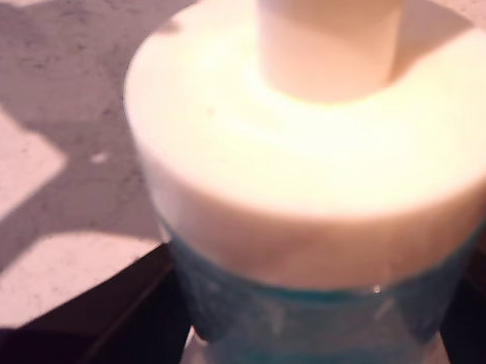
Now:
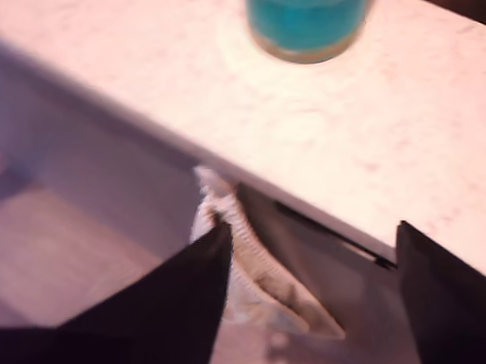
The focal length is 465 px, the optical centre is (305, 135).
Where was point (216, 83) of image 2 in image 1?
out of view
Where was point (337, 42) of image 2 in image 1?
out of view
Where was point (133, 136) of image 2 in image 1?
out of view
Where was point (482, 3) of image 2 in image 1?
out of view
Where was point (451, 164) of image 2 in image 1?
out of view
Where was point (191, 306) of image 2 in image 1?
on the gripper
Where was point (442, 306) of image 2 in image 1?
on the gripper
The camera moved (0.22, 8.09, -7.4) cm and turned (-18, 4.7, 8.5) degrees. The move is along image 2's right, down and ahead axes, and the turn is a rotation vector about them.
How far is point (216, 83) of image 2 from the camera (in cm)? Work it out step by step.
Same point in image 1: out of view, so can't triangulate
Estimated depth ≈ 22.3 cm
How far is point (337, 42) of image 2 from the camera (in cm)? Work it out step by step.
Same point in image 1: out of view, so can't triangulate
Estimated depth ≈ 22.6 cm
